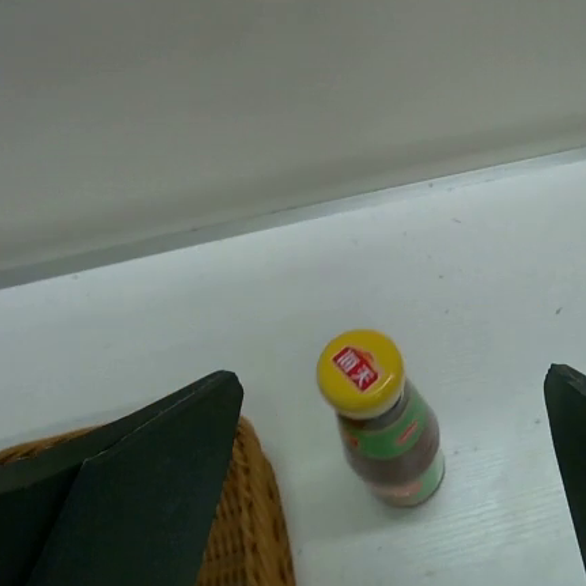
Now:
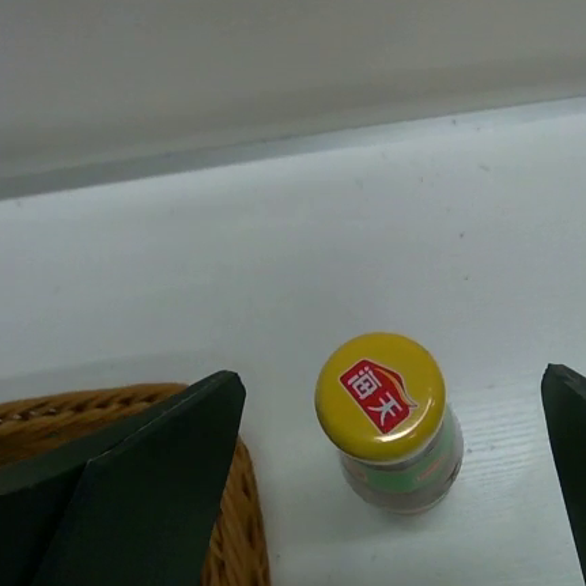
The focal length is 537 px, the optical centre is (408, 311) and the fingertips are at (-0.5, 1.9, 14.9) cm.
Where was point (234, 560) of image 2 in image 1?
[265, 543]
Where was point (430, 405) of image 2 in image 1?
[393, 373]
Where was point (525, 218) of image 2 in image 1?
[494, 259]
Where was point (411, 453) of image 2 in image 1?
[382, 407]
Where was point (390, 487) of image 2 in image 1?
[377, 452]
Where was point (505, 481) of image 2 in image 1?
[487, 476]
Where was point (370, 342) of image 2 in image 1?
[351, 335]
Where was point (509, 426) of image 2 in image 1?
[489, 430]
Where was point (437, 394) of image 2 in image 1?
[397, 370]
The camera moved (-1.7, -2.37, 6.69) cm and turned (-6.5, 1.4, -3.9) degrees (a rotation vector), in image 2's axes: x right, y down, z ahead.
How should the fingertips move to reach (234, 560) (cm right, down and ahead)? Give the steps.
In image 1: (265, 543)
Lens distortion: small
Without the rotation = (265, 543) rotated by (6.5, -1.4, 3.9) degrees = (244, 465)
Parallax in y = 465 - 560 = -95 px
Pixels from centre = 465 - 311 = 154 px
Depth = (focal length * move down - pixels from centre * move ahead) / parallax = (537 * (-2.37) - 154 * 6.69) / (-95) = (-1272.69 - 1030.26) / (-95) = -2302.95 / (-95) = 24.2 cm
Right of the camera: about -8.0 cm
Down from the camera: about 11.4 cm
Offset = (right, down, depth) - fingertips = (-8.0, 11.4, 24.2) - (-0.5, 1.9, 14.9) = (-7.5, 9.5, 9.3) cm
Between the fingers? no
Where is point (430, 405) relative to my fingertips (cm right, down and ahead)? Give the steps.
In image 1: (393, 373)
Lens distortion: small
Without the rotation = (393, 373) rotated by (6.5, -1.4, 3.9) degrees = (378, 310)
Parallax in y = 310 - 405 = -95 px
Pixels from centre = 310 - 311 = -1 px
Depth = (focal length * move down - pixels from centre * move ahead) / parallax = (537 * (-2.37) - (-1) * 6.69) / (-95) = (-1272.69 - (-6.69)) / (-95) = -1266 / (-95) = 13.3 cm
Right of the camera = (x - centre x) * depth / focal length = (430 - 408) * 13.3 / 537 = 0.5 cm
Down from the camera = (y - centre y) * depth / focal length = (405 - 311) * 13.3 / 537 = 2.3 cm
Offset = (right, down, depth) - fingertips = (0.5, 2.3, 13.3) - (-0.5, 1.9, 14.9) = (1.0, 0.4, -1.6) cm
Between the fingers? yes
